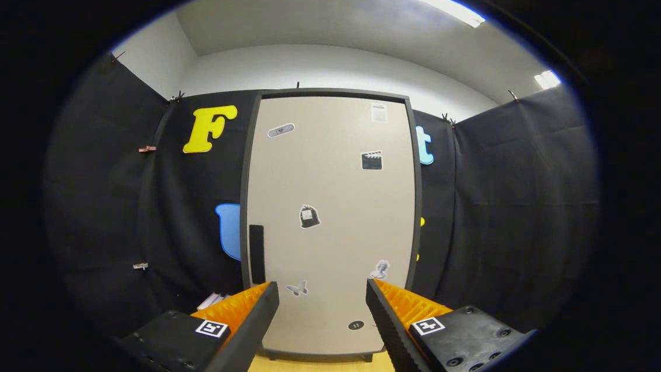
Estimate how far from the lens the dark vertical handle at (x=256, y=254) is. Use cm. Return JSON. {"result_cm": 34.8}
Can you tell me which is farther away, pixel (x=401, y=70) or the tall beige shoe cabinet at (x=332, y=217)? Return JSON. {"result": "pixel (x=401, y=70)"}
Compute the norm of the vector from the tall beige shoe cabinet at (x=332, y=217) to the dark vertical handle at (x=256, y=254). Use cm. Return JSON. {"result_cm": 18.0}
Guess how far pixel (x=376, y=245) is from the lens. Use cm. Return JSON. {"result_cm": 37.1}
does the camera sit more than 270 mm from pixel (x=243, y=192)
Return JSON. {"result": true}
